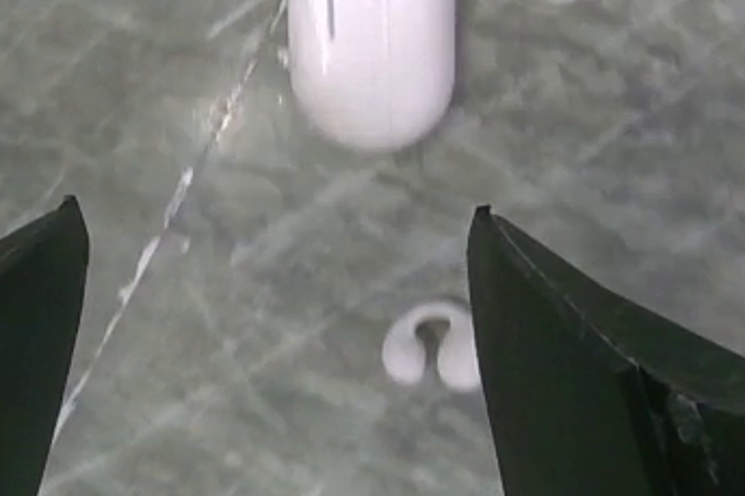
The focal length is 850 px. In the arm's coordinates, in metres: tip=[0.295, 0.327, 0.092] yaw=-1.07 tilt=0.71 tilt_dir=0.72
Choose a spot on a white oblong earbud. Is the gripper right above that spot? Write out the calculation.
White oblong earbud: at (406, 358)
Spot straight below the gripper: (344, 142)
Offset right in the picture ≈ 0.017 m
Offset up in the picture ≈ -0.056 m
Picture right, in the arm's axes = (cos(yaw), sin(yaw)) = (cos(-1.07), sin(-1.07)) = (0.480, -0.877)
Picture up, in the arm's axes = (-sin(yaw), cos(yaw)) = (0.877, 0.480)
Move = offset right × picture right + offset up × picture up = 0.017 × (0.480, -0.877) + (-0.056) × (0.877, 0.480) = (-0.041, -0.042) m
Target = tip + move = (0.295, 0.327) + (-0.041, -0.042) = (0.254, 0.285) m
Length of the move = √((-0.041)² + (-0.042)²) = 0.059 m
Lined up (within 0.02 m)? 0.059 ≥ 0.02, so no
